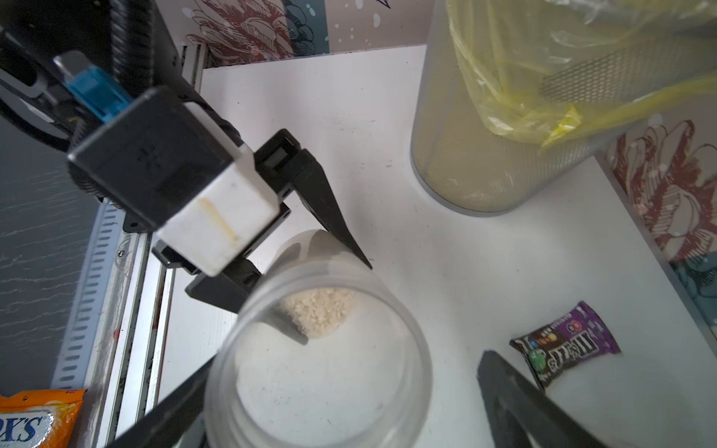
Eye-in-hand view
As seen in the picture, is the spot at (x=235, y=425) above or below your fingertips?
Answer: below
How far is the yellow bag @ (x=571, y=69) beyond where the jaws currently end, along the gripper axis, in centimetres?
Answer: 13.4
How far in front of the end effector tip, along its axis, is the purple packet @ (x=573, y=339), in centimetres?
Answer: 15.6
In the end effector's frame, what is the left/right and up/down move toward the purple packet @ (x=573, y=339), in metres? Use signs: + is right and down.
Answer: [0.266, 0.173]
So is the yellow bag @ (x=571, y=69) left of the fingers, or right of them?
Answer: right
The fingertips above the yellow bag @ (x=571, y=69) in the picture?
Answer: no
